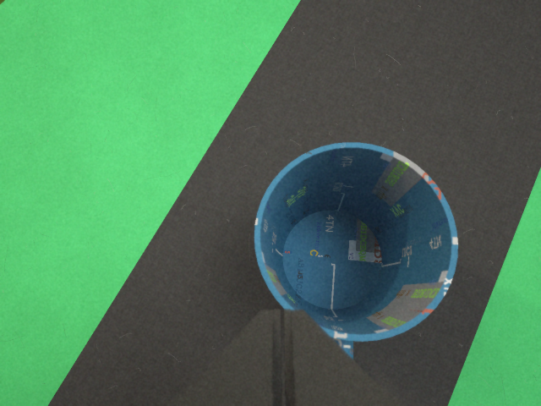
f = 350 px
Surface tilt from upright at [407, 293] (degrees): 4
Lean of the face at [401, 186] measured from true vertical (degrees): 2
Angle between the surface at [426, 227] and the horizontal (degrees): 88
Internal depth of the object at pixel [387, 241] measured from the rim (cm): 9.0
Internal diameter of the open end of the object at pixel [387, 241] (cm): 7.9
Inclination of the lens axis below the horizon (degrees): 74
